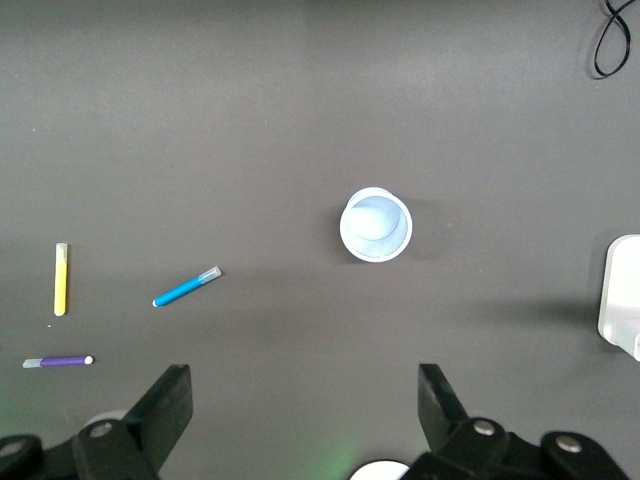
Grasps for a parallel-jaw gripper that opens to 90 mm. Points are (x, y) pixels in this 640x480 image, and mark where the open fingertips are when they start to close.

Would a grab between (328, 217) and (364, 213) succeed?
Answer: Yes

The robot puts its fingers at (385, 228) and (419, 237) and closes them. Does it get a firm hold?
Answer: Yes

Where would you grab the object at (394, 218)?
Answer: [[400, 192], [402, 255]]

